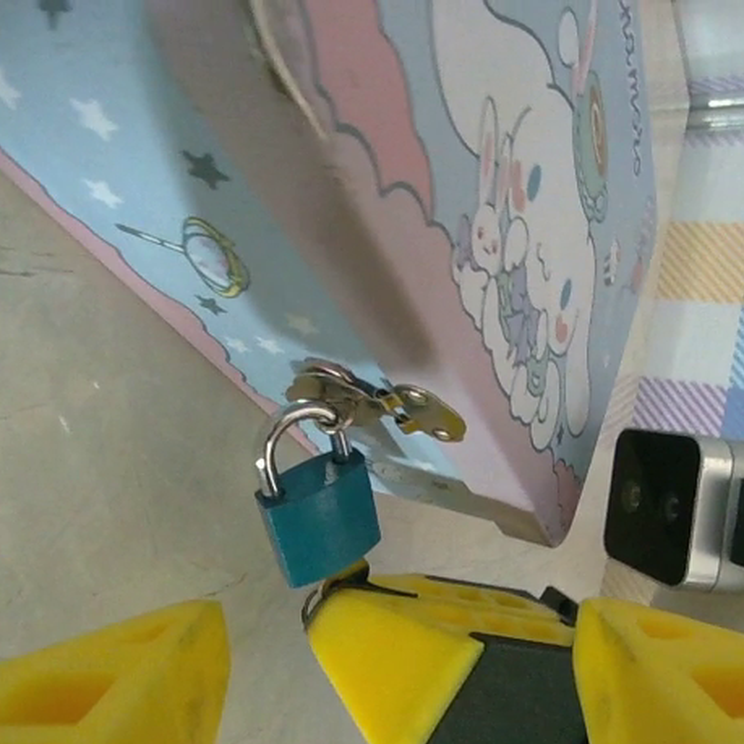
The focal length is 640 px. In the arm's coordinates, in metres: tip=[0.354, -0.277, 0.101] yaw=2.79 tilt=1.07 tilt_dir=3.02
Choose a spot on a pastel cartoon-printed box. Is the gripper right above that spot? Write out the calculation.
Pastel cartoon-printed box: at (401, 193)
Where the gripper would land: (62, 516)
Gap right in the image ≈ 0.014 m
Gap up in the image ≈ 0.061 m
Image right, in the arm's axes = (cos(yaw), sin(yaw)) = (cos(2.79), sin(2.79)) = (-0.939, 0.344)
Image up, in the arm's axes = (-sin(yaw), cos(yaw)) = (-0.344, -0.939)
Move = gap right · image right + gap up · image up = 0.014 · (-0.939, 0.344) + 0.061 · (-0.344, -0.939) = (-0.034, -0.052) m
Target = tip + move = (0.354, -0.277) + (-0.034, -0.052) = (0.320, -0.329) m
Length of the move = √((-0.034)² + (-0.052)²) = 0.062 m
Lined up (within 0.02 m)? 0.062 ≥ 0.02, so no
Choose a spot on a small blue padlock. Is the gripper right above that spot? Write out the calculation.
Small blue padlock: at (318, 503)
Where the gripper would land: (62, 516)
Gap right in the image ≈ 0.029 m
Gap up in the image ≈ 0.001 m
Image right, in the arm's axes = (cos(yaw), sin(yaw)) = (cos(2.79), sin(2.79)) = (-0.939, 0.344)
Image up, in the arm's axes = (-sin(yaw), cos(yaw)) = (-0.344, -0.939)
Move = gap right · image right + gap up · image up = 0.029 · (-0.939, 0.344) + 0.001 · (-0.344, -0.939) = (-0.028, 0.009) m
Target = tip + move = (0.354, -0.277) + (-0.028, 0.009) = (0.326, -0.268) m
Length of the move = √((-0.028)² + 0.009²) = 0.029 m
Lined up (within 0.02 m)? 0.029 ≥ 0.02, so no
